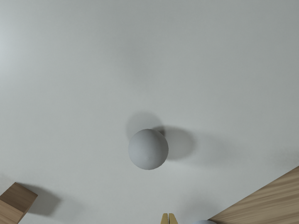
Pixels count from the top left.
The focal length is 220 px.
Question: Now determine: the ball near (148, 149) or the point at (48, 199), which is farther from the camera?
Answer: the point at (48, 199)

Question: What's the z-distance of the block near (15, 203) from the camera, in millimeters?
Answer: 253 millimeters

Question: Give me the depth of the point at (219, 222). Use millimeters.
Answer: 287 millimeters

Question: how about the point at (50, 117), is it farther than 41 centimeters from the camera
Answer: no

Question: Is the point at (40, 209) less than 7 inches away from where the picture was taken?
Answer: no

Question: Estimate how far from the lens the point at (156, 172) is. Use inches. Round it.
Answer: 11 inches

